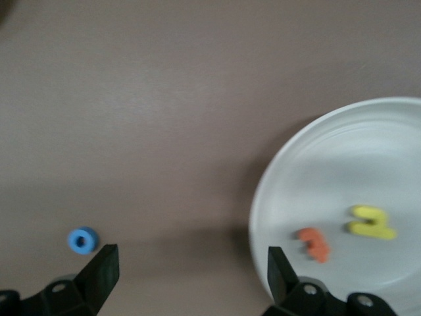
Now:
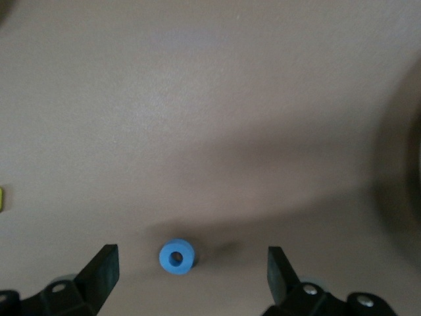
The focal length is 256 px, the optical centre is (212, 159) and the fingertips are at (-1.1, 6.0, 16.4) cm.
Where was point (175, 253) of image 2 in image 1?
[80, 237]
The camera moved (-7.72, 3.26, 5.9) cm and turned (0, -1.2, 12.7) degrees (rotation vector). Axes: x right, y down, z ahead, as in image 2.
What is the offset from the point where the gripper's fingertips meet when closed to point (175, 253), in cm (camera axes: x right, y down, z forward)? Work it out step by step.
Same point in image 1: (80, 237)
Lens distortion: small
Corrected for the turn = (80, 237) rotated by (0, 1.2, -12.7) degrees = (107, 263)
Disparity in x = 107 − 175 = -68 px
Pixels from centre = 107 − 212 = -105 px
Depth = (focal length × move right − pixels from centre × move ahead) / disparity = (256 × (-7.72) − (-105) × 5.9) / (-68) = (-1976.32 − (-619.5)) / (-68) = -1356.82 / (-68) = 20.0 cm
Right of the camera ≈ -2.9 cm
Down from the camera ≈ 7.5 cm
From the fingertips = (right, down, depth) − fingertips = (-2.9, 7.5, 20.0) − (-1.1, 6.0, 16.4) = (-1.8, 1.5, 3.6) cm
Between the fingers? no
